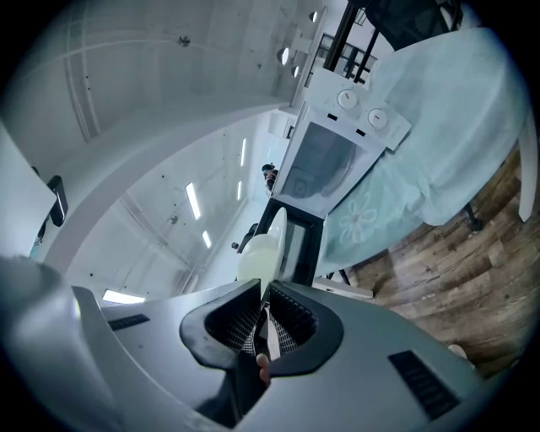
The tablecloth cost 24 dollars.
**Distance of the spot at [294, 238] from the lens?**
45.3cm or so.

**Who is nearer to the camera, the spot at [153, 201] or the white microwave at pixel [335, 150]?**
It's the white microwave at pixel [335, 150].

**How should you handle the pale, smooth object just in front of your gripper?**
Grip it gently and keep it level, in case it is fragile or holding something.

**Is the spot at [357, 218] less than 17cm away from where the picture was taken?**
nope

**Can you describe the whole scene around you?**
I'm looking through a wide fisheye lens at a tilted view of a large room with a white ceiling and long strip lights. A white microwave with two dials sits on a table with a pale cloth, and a wood-look floor shows on the right. My gripper is at the bottom, next to a pale, smooth object, and someone appears to be in the background.

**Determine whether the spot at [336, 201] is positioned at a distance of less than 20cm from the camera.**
nope

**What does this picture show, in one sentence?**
It shows a gripper's fisheye view of a white microwave on a cloth-covered table in a brightly lit room.

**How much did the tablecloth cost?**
The tablecloth cost 24 dollars.

